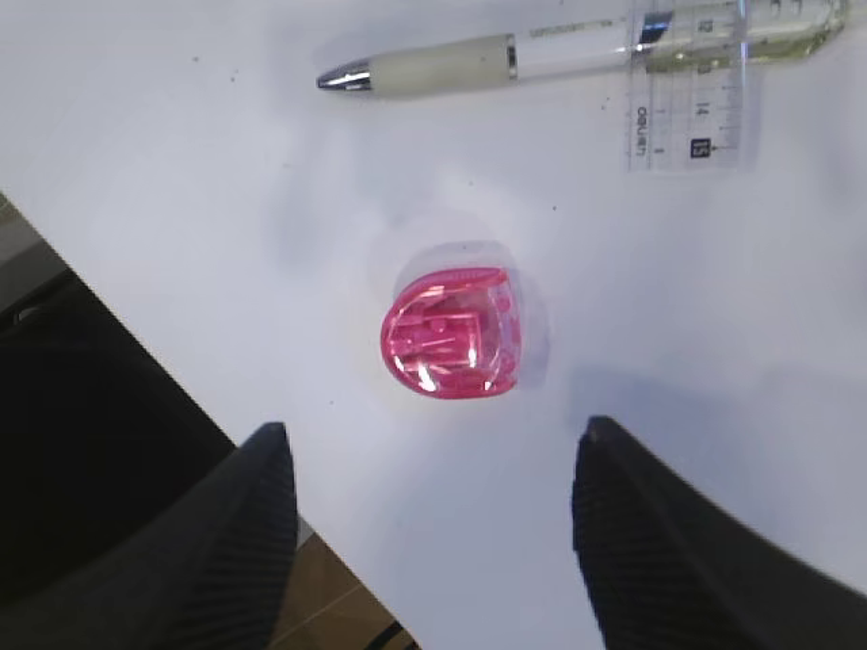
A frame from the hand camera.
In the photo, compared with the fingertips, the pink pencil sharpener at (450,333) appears higher.
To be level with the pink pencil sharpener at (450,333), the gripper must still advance 2.7in.
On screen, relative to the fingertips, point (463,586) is lower.
